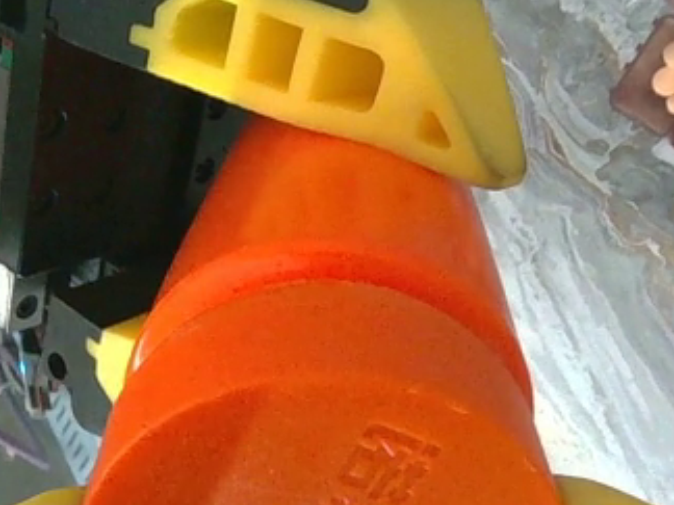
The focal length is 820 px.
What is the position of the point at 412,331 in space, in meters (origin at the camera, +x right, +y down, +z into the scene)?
(0.007, 0.008, 0.081)

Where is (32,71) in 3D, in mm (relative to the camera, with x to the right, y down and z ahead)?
(-55, -33, 144)

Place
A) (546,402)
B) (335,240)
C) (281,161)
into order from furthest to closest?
(546,402) → (281,161) → (335,240)

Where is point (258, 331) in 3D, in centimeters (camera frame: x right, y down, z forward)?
(-0.8, 0.8, 8.0)

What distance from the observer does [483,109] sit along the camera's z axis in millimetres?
129

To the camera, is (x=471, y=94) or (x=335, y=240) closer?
(x=335, y=240)

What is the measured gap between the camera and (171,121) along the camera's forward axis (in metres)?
0.17

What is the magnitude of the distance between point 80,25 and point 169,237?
6.2 centimetres

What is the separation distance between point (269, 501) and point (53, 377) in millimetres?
109

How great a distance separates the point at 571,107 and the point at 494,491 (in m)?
0.28

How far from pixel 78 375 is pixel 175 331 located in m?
0.09

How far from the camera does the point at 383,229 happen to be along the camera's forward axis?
98 millimetres

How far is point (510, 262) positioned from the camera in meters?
0.36

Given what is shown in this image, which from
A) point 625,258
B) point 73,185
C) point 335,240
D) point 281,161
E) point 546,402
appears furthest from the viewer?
point 546,402

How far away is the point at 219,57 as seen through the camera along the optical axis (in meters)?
0.13

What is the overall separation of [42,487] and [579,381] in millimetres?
445

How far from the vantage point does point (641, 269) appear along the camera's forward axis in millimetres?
319

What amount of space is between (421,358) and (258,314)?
1.7 centimetres

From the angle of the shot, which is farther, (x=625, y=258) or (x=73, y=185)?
(x=625, y=258)

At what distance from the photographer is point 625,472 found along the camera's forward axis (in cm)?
32.4

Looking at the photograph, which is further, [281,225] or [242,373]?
[281,225]

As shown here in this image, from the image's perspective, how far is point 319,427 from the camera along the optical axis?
7.4 cm

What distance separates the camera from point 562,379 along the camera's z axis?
0.34m
